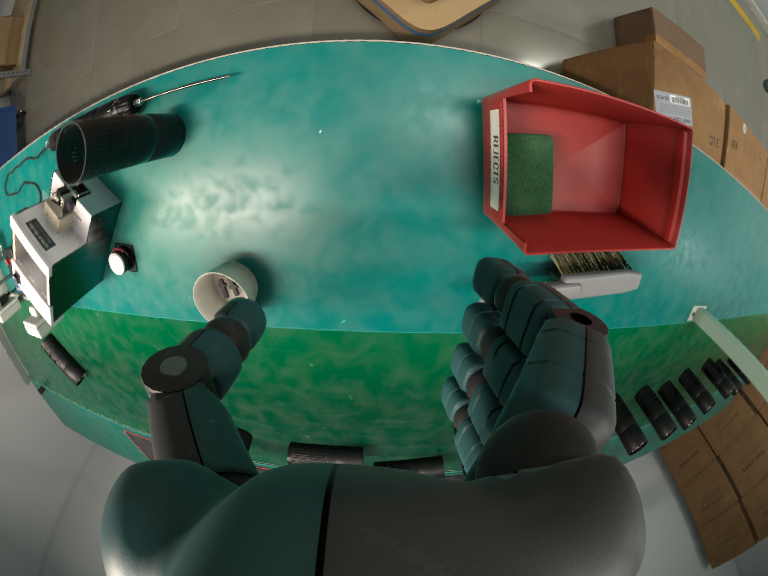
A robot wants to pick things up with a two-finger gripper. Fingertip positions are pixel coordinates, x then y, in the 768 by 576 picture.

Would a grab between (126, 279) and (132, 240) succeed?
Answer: Yes

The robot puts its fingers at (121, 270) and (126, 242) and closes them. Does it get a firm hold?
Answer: Yes

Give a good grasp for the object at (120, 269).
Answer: [[123, 278], [127, 235]]

